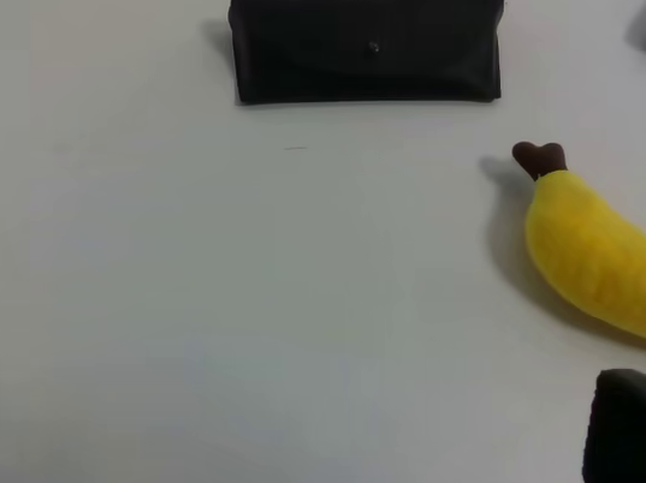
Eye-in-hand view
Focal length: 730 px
(1) Is the banana on the gripper's right or left side?
Solution: right
(2) Measured only along the gripper's pointing direction, how far away from the fingertips is the banana? Roughly is fine.
Solution: approx. 0.24 m
